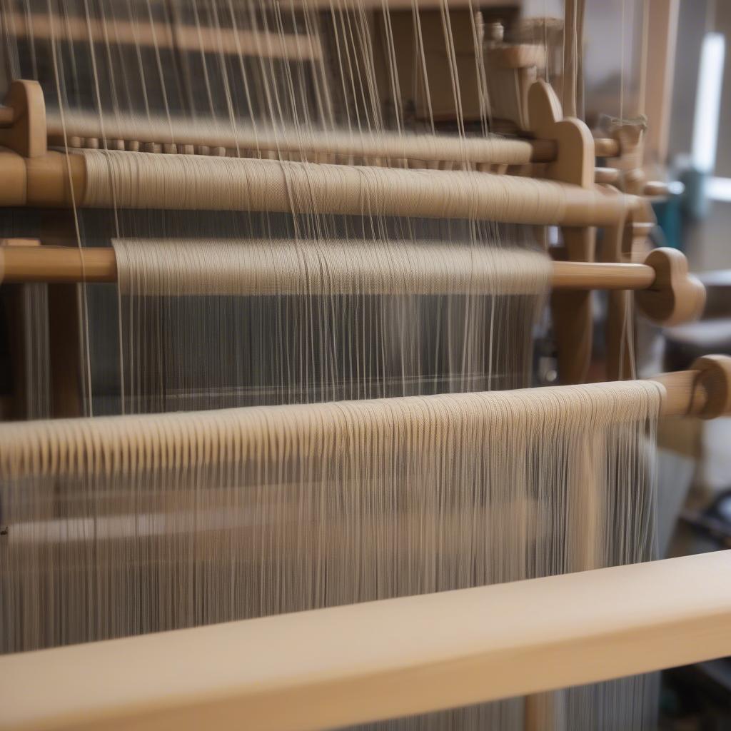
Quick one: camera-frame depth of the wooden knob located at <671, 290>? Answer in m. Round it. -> 1.5 m.
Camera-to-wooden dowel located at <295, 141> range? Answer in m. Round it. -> 1.4 m.
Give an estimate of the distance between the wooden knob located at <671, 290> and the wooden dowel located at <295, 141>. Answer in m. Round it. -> 0.5 m.
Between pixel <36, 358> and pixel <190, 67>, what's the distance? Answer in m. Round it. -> 0.4 m.
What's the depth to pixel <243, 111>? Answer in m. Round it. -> 1.4 m.
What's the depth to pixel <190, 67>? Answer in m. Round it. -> 1.4 m.
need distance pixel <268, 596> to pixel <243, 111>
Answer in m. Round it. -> 0.6 m.
